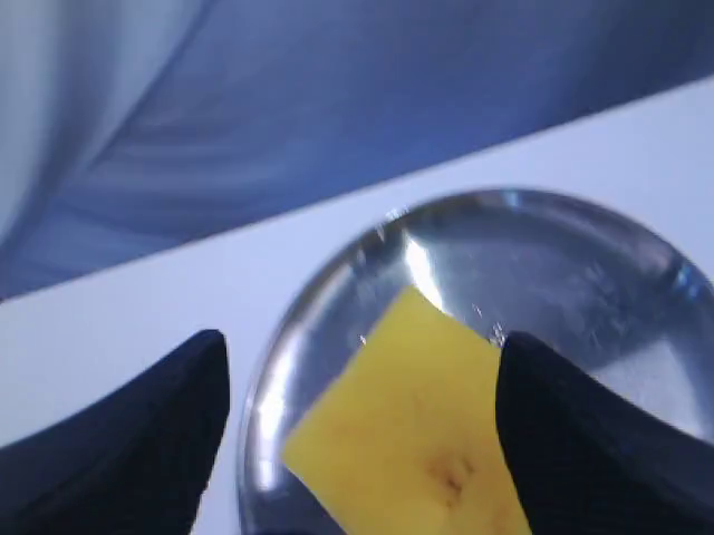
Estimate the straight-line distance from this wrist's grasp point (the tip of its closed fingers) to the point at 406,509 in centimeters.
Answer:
11.9

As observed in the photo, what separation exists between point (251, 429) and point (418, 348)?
0.440 ft

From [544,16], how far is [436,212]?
648 millimetres

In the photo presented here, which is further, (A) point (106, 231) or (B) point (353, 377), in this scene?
(A) point (106, 231)

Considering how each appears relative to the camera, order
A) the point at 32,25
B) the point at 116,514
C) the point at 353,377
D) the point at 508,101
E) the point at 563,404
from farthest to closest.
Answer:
1. the point at 508,101
2. the point at 32,25
3. the point at 353,377
4. the point at 563,404
5. the point at 116,514

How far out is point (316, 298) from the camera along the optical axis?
14.24 inches

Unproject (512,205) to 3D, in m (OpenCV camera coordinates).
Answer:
(0.092, -0.023, 0.324)

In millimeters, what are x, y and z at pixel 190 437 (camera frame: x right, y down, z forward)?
(-26, 30, 87)

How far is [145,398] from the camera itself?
85 mm

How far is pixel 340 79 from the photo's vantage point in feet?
2.988

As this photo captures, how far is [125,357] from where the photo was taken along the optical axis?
1.399 feet

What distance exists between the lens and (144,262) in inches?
18.99

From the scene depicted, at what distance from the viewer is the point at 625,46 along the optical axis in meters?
0.894

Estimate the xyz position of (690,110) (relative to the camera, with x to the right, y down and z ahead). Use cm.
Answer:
(19.8, -7.9, 32.9)

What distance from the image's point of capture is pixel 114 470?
0.062 m

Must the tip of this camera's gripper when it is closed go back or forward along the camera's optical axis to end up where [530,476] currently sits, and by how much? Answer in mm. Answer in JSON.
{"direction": "back", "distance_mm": 27}

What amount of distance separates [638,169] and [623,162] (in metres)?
0.011

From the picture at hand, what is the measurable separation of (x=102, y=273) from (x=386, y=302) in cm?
29.3

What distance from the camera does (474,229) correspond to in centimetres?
33.9

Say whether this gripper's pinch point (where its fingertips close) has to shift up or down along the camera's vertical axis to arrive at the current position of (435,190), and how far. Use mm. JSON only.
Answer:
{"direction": "up", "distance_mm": 72}

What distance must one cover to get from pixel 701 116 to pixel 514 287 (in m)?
0.149

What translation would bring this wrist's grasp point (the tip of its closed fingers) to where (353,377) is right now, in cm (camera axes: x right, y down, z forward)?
(-0.3, 2.8, 13.7)

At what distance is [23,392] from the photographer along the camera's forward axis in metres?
0.453

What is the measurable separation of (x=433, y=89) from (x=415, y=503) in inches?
32.24

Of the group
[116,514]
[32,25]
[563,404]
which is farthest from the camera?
[32,25]

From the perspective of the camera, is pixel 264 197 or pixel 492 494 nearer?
pixel 492 494

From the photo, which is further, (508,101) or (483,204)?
(508,101)
